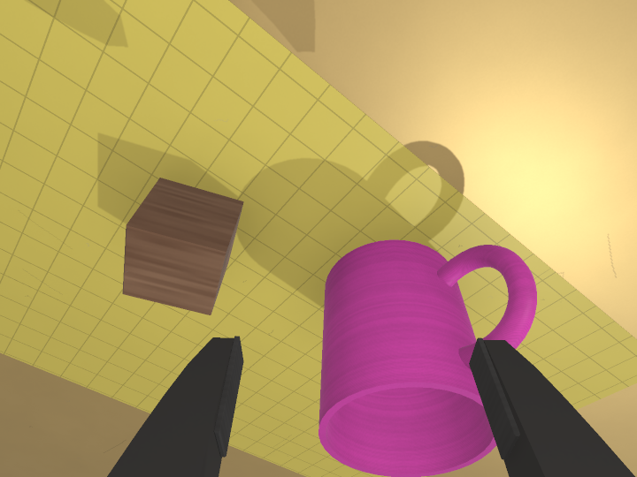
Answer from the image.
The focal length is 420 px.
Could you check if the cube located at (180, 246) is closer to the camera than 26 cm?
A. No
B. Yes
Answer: B. Yes
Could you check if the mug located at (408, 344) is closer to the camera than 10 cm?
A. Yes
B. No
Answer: B. No
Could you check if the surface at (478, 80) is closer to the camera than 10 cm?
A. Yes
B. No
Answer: B. No
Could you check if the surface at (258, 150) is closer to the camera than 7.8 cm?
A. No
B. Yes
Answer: A. No
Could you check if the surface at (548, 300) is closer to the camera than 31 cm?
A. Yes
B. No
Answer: A. Yes
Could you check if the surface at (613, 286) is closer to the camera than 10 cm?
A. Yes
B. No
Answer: B. No
